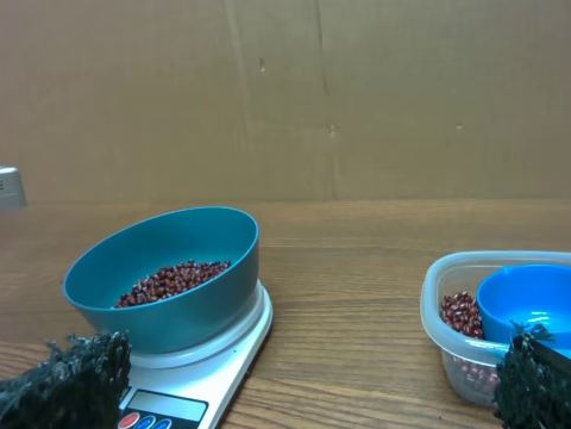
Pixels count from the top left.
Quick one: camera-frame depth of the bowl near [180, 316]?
0.294 m

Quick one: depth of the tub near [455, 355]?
0.241 m

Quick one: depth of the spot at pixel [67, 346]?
0.420 m

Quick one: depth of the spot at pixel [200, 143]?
0.698 m

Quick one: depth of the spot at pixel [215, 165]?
0.707 m

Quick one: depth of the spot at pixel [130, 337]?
0.300 m

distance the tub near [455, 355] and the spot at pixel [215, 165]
0.551 m

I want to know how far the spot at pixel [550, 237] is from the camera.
0.444 m

